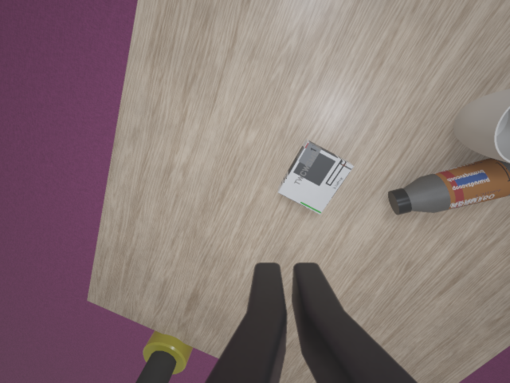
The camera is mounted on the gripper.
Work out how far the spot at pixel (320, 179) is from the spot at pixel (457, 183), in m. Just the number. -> 0.14
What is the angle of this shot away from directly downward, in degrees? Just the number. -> 22
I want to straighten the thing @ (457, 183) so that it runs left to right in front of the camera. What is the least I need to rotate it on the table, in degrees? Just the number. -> 20
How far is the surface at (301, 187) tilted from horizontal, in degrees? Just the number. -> 0
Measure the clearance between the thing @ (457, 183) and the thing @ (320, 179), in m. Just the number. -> 0.05
